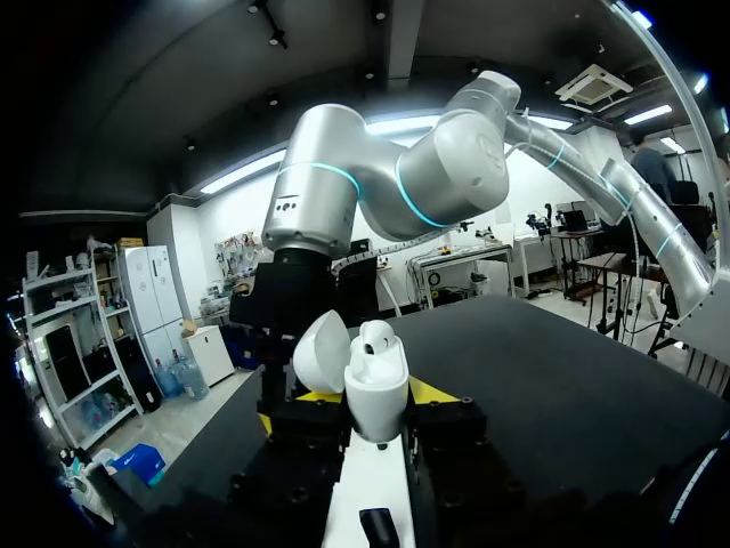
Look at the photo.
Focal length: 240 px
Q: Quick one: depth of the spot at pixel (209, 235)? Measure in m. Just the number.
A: 3.089
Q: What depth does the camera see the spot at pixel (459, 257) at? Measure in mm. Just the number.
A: 2206
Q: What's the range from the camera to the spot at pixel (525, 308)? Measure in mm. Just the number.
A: 503
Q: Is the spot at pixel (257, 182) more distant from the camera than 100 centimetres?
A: Yep
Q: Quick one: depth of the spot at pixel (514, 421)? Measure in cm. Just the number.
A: 20.3
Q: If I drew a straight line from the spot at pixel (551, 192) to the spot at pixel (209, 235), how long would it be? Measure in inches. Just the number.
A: 213.8
